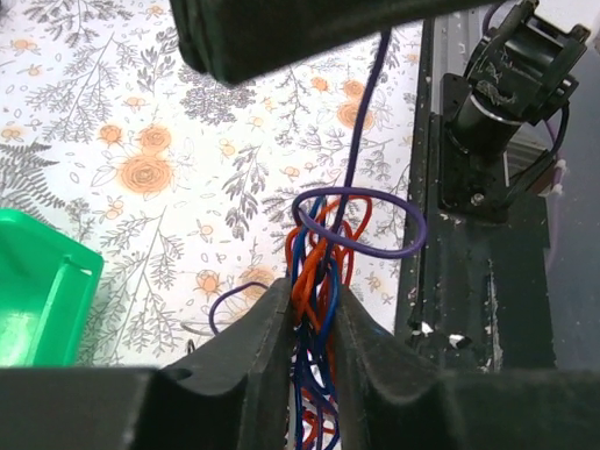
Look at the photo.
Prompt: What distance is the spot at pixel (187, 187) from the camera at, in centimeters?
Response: Around 40.2 centimeters.

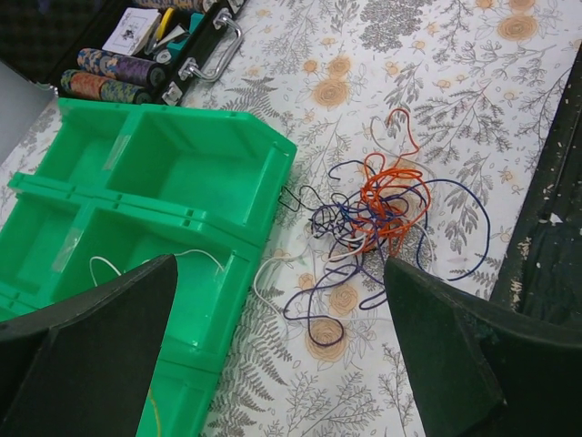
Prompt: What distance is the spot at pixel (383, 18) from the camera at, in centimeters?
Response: Around 46.3 centimeters.

